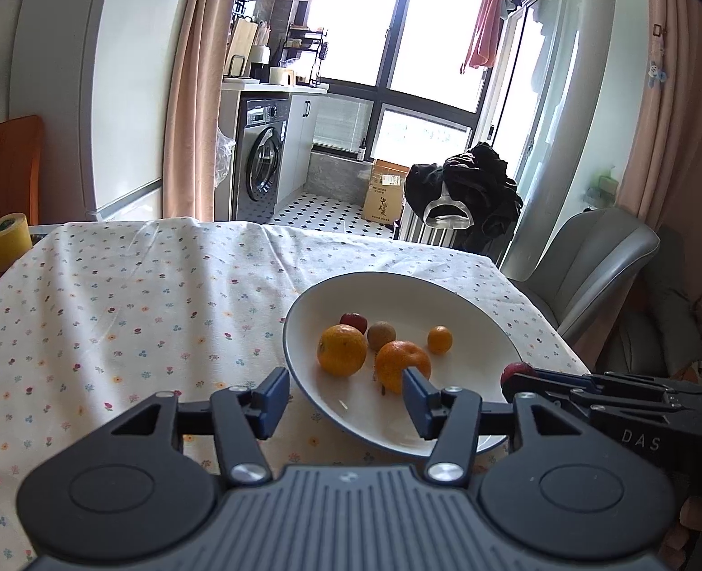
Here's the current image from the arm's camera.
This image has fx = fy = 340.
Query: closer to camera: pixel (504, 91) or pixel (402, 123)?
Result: pixel (504, 91)
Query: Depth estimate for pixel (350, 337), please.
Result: about 0.8 ft
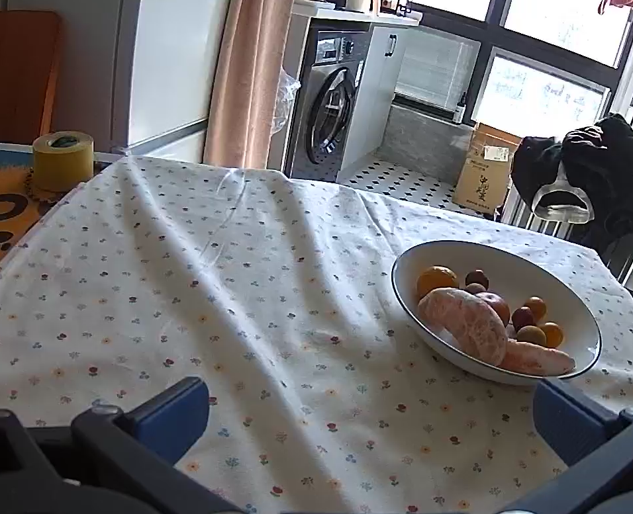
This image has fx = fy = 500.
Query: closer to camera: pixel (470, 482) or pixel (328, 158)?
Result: pixel (470, 482)
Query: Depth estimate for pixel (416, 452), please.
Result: about 1.0 ft
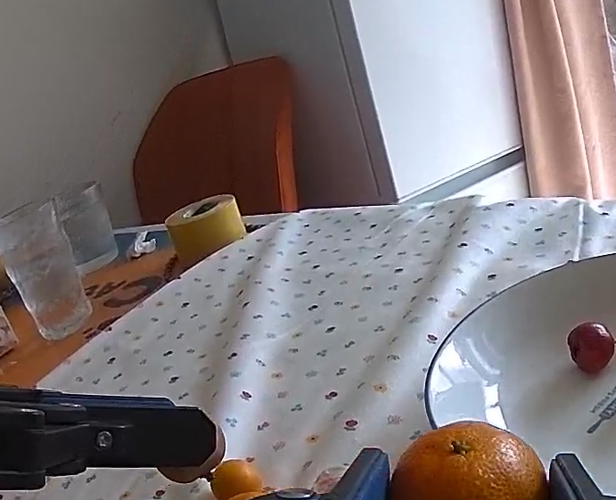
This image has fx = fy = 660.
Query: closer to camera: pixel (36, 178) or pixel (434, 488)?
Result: pixel (434, 488)
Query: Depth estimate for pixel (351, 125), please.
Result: about 3.9 ft
